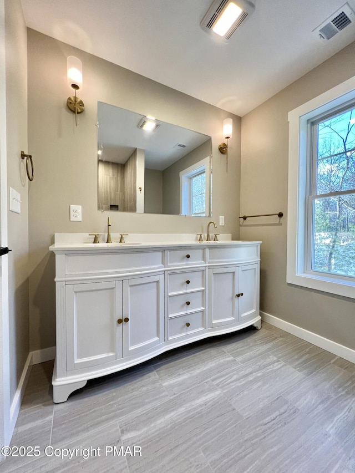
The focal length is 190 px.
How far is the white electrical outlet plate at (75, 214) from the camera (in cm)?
161.0
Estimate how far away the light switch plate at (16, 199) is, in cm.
115.9
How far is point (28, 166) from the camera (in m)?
1.364
